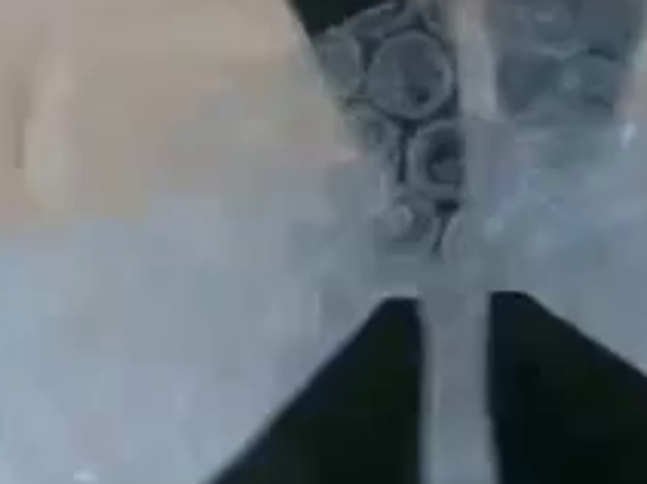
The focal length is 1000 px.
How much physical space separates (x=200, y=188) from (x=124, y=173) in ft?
0.070

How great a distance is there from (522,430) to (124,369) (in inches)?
6.81

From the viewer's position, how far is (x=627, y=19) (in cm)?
15.3

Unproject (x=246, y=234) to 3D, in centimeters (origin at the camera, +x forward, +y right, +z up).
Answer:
(27.0, -2.0, 0.2)

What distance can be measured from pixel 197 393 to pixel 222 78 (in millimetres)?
97

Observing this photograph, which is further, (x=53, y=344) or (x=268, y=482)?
(x=53, y=344)

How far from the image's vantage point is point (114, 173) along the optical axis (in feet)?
0.903

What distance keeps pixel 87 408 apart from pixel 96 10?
0.409ft

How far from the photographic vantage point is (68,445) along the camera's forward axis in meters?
0.238

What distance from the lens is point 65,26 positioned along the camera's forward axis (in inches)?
11.64

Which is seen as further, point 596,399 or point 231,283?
point 231,283

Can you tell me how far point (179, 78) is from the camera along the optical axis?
293 mm

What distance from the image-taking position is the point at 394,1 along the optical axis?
139mm

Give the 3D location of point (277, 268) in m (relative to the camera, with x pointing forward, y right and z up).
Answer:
(0.267, -0.012, -0.007)

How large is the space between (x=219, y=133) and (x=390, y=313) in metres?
0.194

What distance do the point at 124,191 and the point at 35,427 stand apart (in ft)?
0.222

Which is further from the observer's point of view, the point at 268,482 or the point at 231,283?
the point at 231,283

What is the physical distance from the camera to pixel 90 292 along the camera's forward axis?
0.257 meters

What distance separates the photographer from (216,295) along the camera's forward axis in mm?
261

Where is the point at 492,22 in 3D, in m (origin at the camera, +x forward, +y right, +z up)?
(0.147, 0.025, 0.033)

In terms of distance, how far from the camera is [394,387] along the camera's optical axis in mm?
81
